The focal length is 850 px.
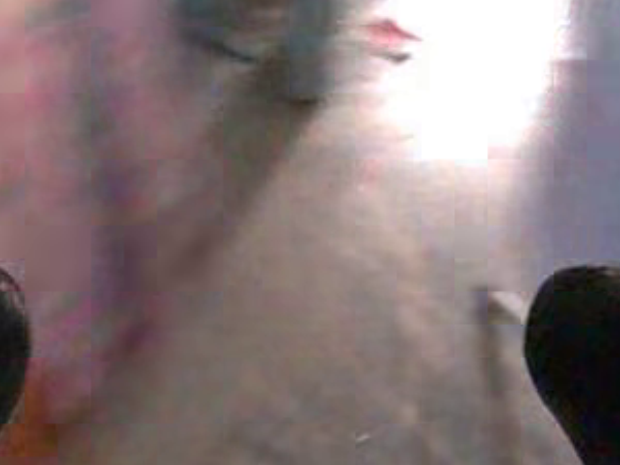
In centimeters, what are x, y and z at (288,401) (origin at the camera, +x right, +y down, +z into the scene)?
(-2.6, 19.2, 95.0)

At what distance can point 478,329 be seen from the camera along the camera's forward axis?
3.439 feet

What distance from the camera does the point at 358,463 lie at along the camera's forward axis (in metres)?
0.907

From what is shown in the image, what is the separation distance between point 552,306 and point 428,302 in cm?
97.7

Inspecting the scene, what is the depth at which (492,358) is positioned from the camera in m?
1.019

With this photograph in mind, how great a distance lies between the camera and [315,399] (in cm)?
95.5

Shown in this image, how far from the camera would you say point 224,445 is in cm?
90.6

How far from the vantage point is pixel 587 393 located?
0.096m

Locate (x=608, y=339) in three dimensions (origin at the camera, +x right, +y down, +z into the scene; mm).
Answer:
(32, 12, 93)

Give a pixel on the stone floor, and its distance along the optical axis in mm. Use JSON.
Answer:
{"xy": [389, 445], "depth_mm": 926}

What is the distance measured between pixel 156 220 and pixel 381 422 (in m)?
0.339

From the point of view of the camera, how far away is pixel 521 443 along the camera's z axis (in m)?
0.943

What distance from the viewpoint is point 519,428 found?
37.61 inches
